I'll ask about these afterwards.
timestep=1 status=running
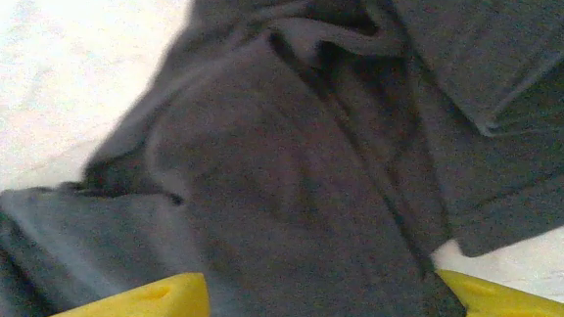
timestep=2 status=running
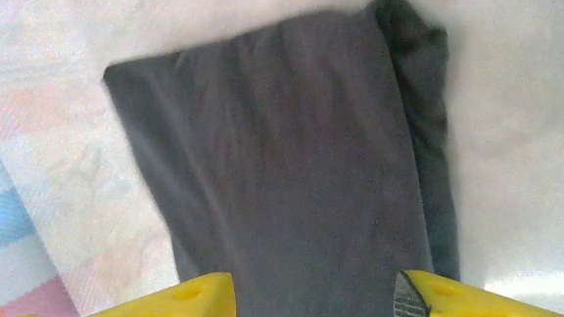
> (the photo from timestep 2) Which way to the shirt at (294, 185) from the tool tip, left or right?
left
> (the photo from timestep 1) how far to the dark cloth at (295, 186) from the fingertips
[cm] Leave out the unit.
10.0
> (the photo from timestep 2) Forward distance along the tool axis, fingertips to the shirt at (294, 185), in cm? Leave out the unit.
12.9
